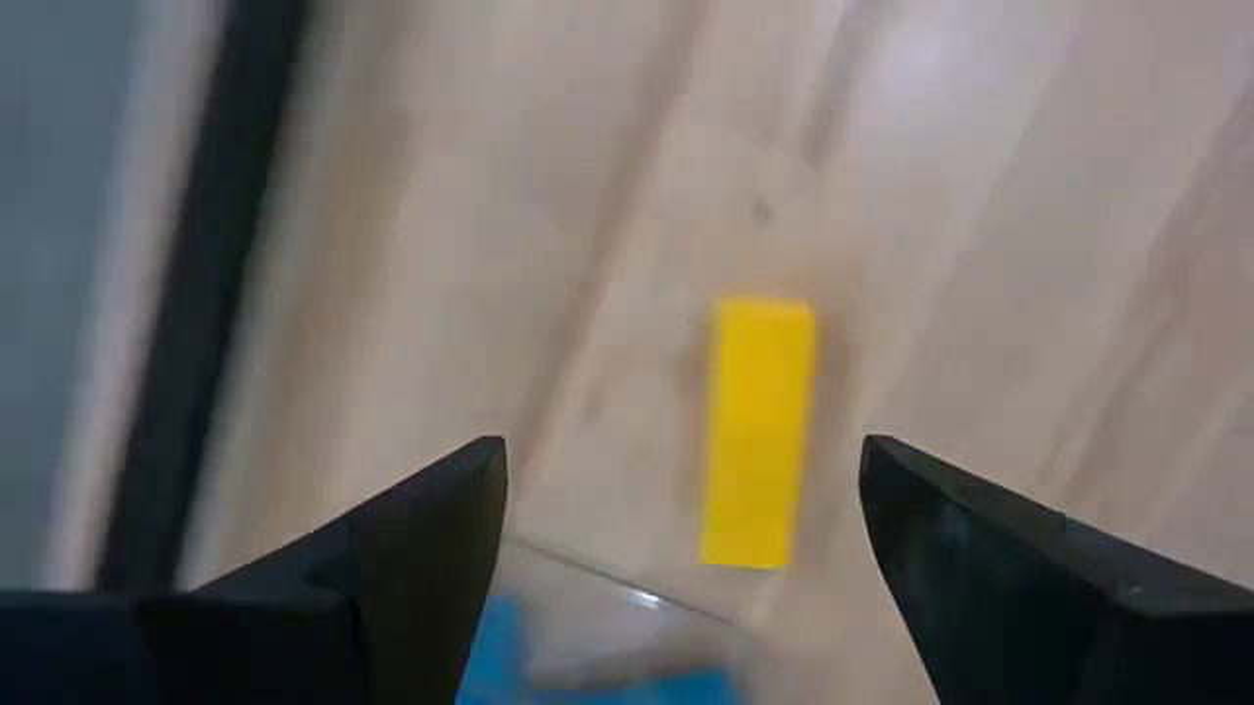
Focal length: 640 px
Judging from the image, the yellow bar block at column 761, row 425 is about 7.8 cm long.
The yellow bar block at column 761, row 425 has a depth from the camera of 17.2 cm.
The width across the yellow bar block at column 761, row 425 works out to 2.8 cm.
